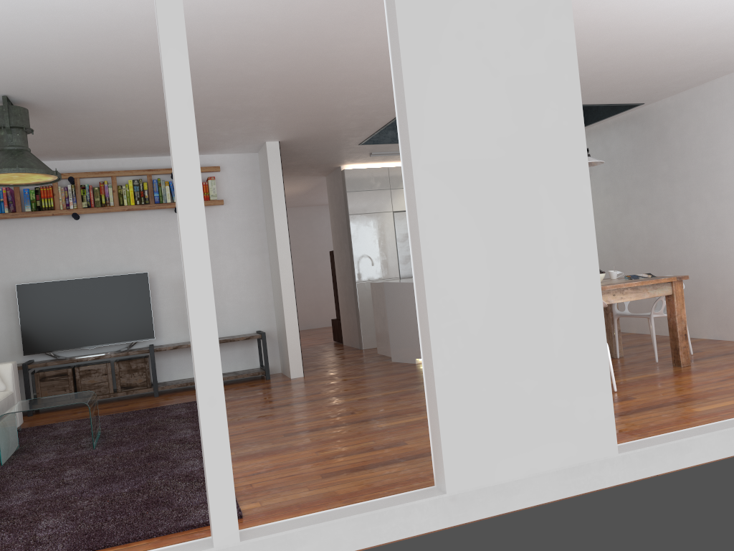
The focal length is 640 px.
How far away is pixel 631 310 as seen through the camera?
7.40 m

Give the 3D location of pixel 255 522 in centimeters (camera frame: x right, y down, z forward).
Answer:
(-48, 107, 276)

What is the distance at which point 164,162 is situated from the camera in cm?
688

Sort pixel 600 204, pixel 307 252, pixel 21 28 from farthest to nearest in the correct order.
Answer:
1. pixel 307 252
2. pixel 600 204
3. pixel 21 28

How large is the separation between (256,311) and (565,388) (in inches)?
197

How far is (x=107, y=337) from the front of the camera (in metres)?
6.47

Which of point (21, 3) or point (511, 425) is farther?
point (21, 3)

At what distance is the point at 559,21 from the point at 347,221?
20.1 feet

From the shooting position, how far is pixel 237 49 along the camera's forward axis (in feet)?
13.1

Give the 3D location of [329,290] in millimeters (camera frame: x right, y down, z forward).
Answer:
(-781, 320, 13184)

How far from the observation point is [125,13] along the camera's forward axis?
3.32m

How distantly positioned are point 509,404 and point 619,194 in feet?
18.5

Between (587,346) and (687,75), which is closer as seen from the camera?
(587,346)

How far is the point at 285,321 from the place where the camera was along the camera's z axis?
6.70 metres

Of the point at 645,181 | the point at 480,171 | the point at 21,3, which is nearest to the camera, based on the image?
the point at 480,171

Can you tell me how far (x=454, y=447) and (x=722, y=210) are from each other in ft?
16.3

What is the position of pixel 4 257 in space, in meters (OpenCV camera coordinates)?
(-3.63, -0.18, 6.37)

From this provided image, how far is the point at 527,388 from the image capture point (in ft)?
8.25

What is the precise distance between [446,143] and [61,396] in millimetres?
3686

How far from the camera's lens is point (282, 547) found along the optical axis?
7.51 feet

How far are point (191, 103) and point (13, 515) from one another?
91.4 inches

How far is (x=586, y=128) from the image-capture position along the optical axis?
783cm

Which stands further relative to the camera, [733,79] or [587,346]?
[733,79]
